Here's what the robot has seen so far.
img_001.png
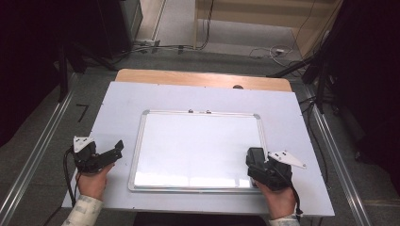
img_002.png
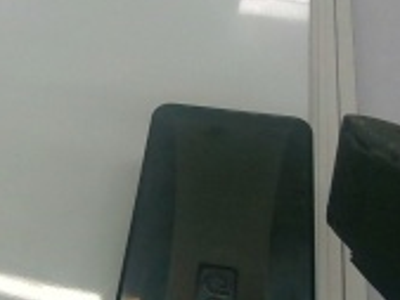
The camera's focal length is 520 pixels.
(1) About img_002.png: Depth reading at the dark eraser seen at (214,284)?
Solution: 13.3 cm.
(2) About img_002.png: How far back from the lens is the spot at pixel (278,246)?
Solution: 14.1 cm.
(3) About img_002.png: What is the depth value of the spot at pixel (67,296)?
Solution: 16.2 cm.
